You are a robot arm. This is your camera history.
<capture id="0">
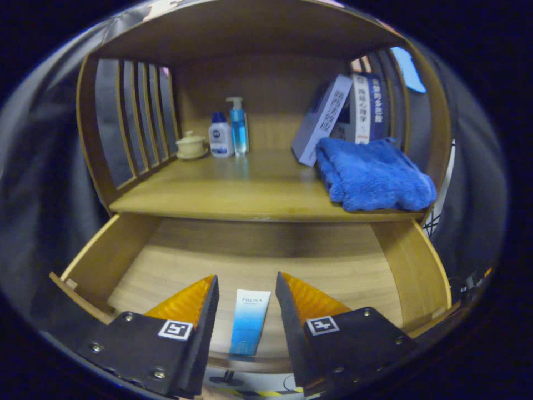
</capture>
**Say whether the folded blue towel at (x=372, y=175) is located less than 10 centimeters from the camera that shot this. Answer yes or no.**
No.

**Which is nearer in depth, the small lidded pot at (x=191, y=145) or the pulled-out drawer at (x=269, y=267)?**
The closer one is the pulled-out drawer.

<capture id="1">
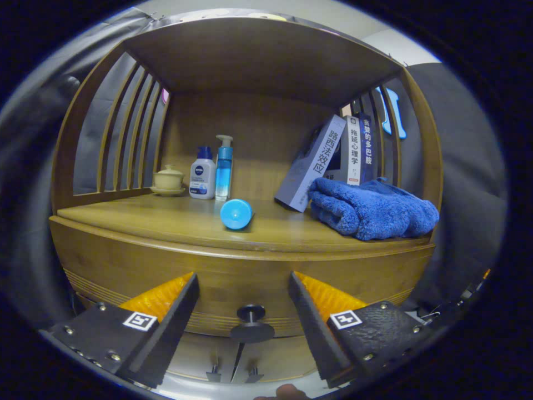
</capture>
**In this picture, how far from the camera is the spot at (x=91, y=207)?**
It's about 17.6 centimeters away.

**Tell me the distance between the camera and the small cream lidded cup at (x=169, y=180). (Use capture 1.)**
Looks like 37.4 centimeters.

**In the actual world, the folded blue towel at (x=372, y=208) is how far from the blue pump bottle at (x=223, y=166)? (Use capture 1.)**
Close to 33.4 centimeters.

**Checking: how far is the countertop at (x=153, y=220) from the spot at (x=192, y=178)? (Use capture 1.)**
They're about 24.4 centimeters apart.

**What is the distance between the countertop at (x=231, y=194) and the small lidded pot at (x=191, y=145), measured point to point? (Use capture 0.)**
26.0 centimeters or so.

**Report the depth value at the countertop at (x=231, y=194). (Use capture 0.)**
About 26.7 centimeters from the camera.

